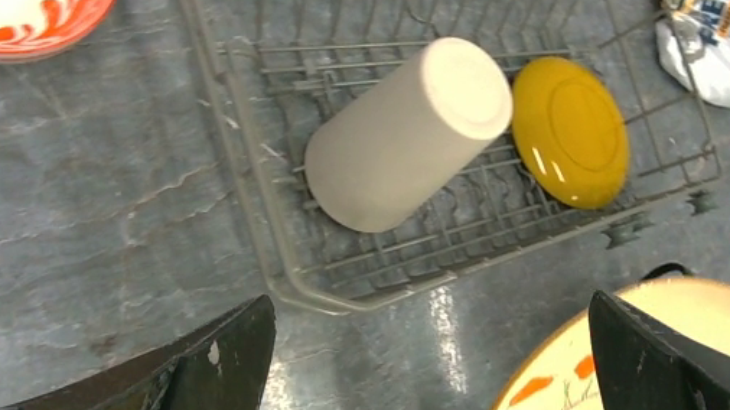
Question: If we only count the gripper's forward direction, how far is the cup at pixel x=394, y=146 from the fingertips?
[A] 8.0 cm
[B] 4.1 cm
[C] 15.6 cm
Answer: C

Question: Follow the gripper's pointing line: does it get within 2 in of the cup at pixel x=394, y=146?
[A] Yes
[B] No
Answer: B

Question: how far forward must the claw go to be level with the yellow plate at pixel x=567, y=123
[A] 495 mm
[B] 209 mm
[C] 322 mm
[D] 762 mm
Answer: C

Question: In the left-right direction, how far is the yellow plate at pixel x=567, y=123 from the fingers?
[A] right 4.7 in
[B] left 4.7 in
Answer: A

